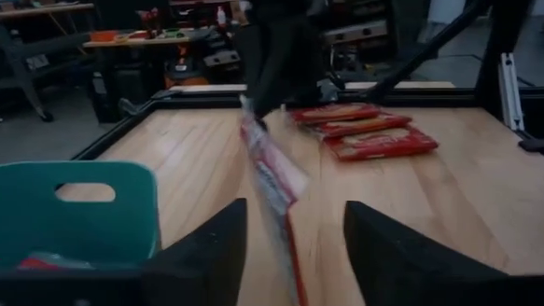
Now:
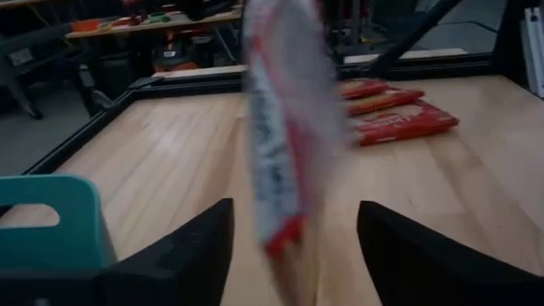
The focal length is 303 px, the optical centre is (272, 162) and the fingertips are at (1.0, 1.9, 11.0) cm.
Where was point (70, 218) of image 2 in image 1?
[127, 196]
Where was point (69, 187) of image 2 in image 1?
[129, 171]
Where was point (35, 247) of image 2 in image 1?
[92, 218]
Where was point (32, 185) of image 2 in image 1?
[96, 168]
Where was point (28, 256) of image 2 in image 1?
[85, 224]
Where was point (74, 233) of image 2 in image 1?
[130, 208]
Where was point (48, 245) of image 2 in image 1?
[103, 217]
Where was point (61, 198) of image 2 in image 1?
[119, 179]
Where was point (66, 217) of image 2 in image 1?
[123, 195]
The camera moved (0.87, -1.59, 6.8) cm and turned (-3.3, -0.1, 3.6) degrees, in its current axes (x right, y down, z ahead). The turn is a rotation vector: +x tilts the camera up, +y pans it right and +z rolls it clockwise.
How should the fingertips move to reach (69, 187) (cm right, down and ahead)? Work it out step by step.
Match in image 1: (129, 171)
Lens distortion: small
Without the rotation = (129, 171) rotated by (3.3, 0.1, -3.6) degrees = (130, 162)
Disparity in x = 130 − 69 = 61 px
Pixels from centre = 130 − 272 = -142 px
Depth = (focal length × move right − pixels from centre × move ahead) ÷ disparity = (303 × 0.87 − (-142) × 6.8) ÷ 61 = (263.61 − (-965.6)) ÷ 61 = 1229.21 ÷ 61 = 20.2 cm
Right of the camera ≈ -13.7 cm
Down from the camera ≈ 1.7 cm
From the fingertips = (right, down, depth) − fingertips = (-13.7, 1.7, 20.2) − (1.0, 1.9, 11.0) = (-14.7, -0.2, 9.2) cm
Would closing now pinch that exact spot? no
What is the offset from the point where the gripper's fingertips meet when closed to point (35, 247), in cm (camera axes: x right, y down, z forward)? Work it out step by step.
Match in image 1: (92, 218)
Lens distortion: small
Without the rotation = (92, 218) rotated by (3.3, 0.1, -3.6) degrees = (98, 211)
Disparity in x = 98 − 35 = 63 px
Pixels from centre = 98 − 272 = -174 px
Depth = (focal length × move right − pixels from centre × move ahead) ÷ disparity = (303 × 0.87 − (-174) × 6.8) ÷ 63 = (263.61 − (-1183.2)) ÷ 63 = 1446.81 ÷ 63 = 23.0 cm
Right of the camera ≈ -18.2 cm
Down from the camera ≈ 6.6 cm
From the fingertips = (right, down, depth) − fingertips = (-18.2, 6.6, 23.0) − (1.0, 1.9, 11.0) = (-19.2, 4.7, 12.0) cm
Would closing now pinch that exact spot? no
